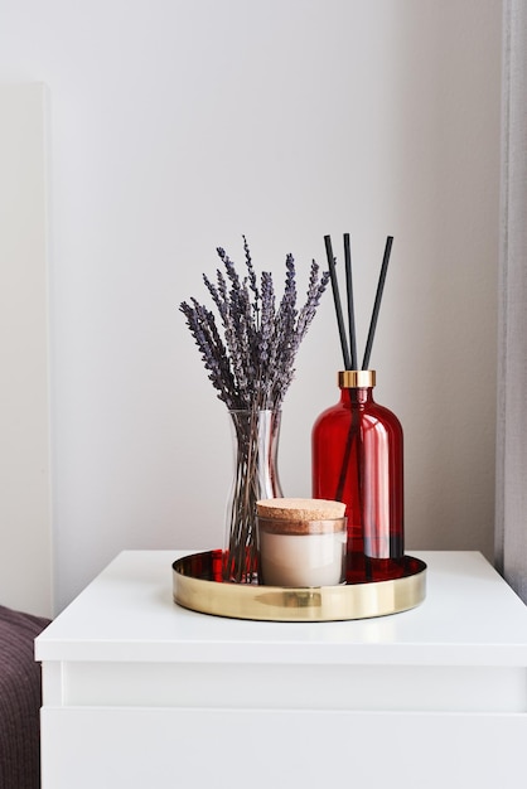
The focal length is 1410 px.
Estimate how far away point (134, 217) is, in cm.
167.6
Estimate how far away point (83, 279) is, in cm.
168.4
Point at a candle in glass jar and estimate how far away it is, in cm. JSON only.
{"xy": [301, 542], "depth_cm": 124.4}
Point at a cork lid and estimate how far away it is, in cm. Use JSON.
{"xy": [300, 509], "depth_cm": 124.5}
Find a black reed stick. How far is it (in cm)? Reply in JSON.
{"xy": [351, 301], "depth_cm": 135.1}
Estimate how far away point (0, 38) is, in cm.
168.8
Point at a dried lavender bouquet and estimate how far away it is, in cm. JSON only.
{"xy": [250, 371], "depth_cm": 130.7}
